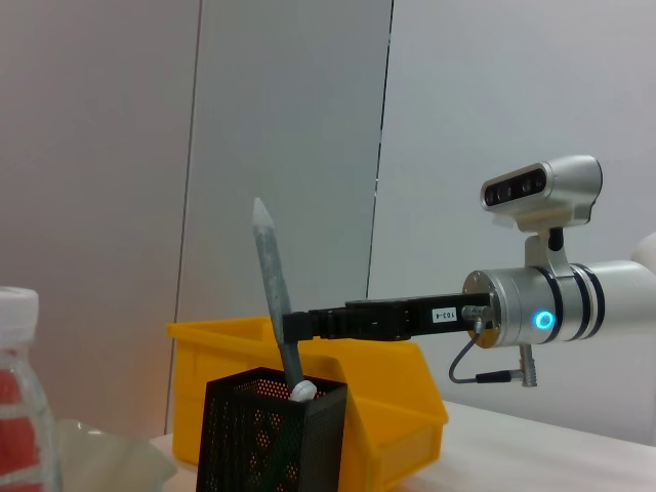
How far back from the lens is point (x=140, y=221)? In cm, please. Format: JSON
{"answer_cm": 58.4}

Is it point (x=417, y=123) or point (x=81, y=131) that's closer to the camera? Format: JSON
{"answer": "point (x=81, y=131)"}

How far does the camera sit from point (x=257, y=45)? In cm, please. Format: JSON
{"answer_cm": 70.8}

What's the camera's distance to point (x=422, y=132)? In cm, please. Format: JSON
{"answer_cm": 94.5}

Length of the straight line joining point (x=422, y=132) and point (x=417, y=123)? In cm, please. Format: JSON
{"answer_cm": 1.7}

